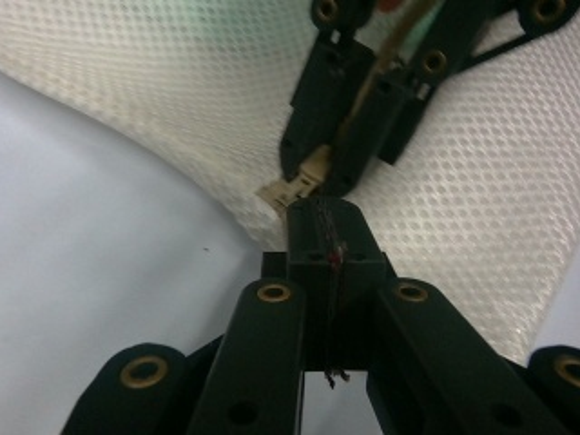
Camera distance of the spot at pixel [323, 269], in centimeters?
about 7.2 cm
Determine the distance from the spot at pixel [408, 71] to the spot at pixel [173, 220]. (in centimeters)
about 8.0 cm
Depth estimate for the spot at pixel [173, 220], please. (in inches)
about 4.8 in
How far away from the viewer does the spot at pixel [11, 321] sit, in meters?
about 0.105 m
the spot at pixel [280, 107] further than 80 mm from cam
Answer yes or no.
yes
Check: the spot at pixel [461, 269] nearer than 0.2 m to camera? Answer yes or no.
yes
